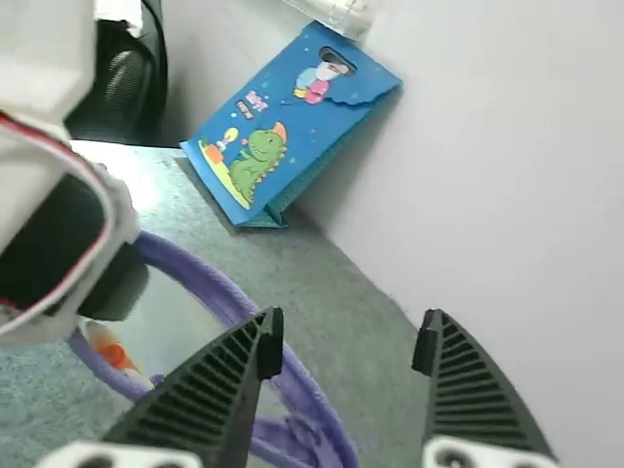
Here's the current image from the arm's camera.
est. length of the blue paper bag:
0.25 m.
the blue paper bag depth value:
0.53 m.
